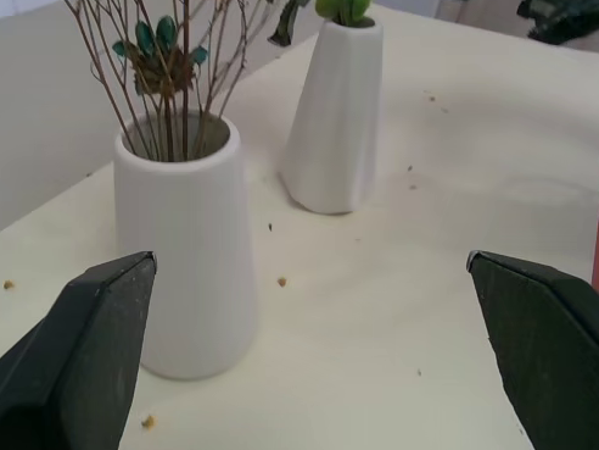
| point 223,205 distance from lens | 21.1 centimeters |
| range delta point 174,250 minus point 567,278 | 13.0 centimeters |
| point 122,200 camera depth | 20.7 centimeters |
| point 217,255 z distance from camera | 22.4 centimeters |
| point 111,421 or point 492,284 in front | Point 111,421 |
